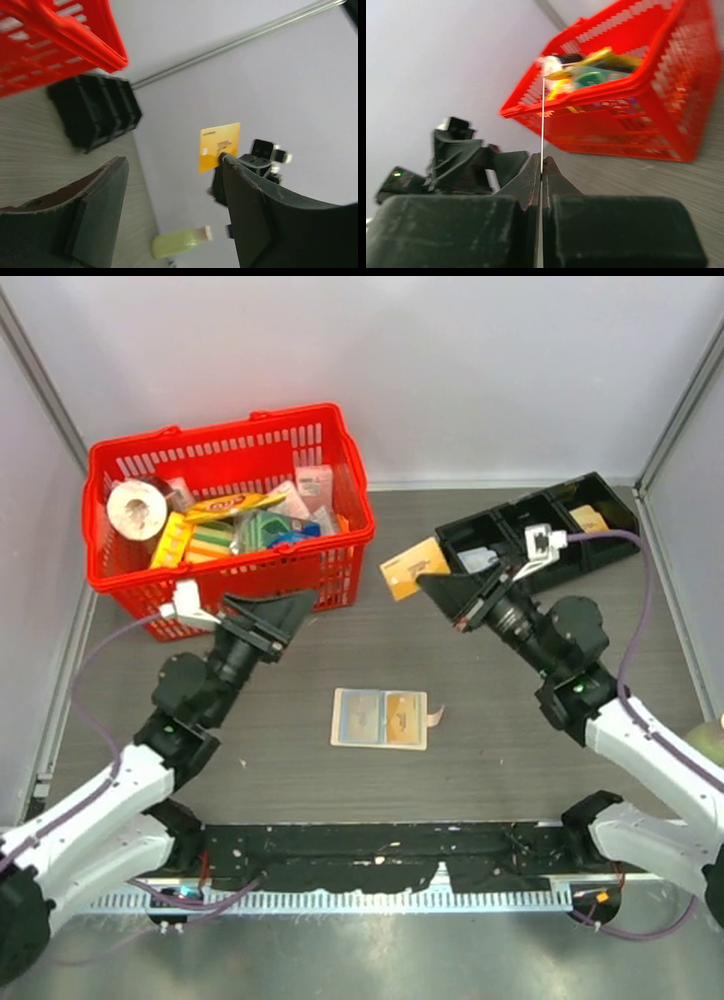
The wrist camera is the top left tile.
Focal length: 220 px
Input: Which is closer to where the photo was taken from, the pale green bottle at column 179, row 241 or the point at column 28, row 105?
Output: the point at column 28, row 105
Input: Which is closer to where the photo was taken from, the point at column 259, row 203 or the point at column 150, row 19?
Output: the point at column 259, row 203
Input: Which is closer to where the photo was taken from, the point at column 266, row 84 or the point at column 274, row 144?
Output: the point at column 274, row 144
